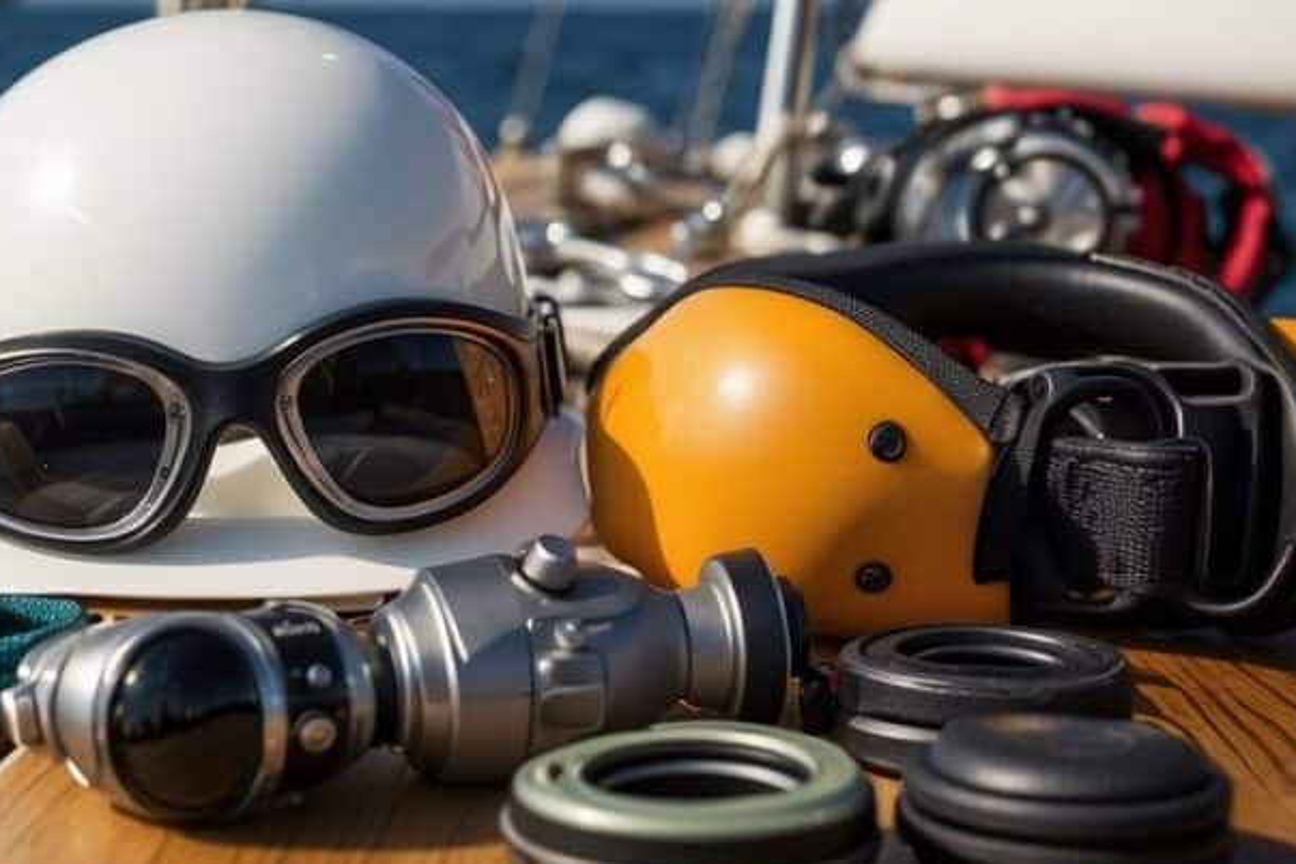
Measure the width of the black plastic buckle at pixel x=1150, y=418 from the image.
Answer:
7.8 cm
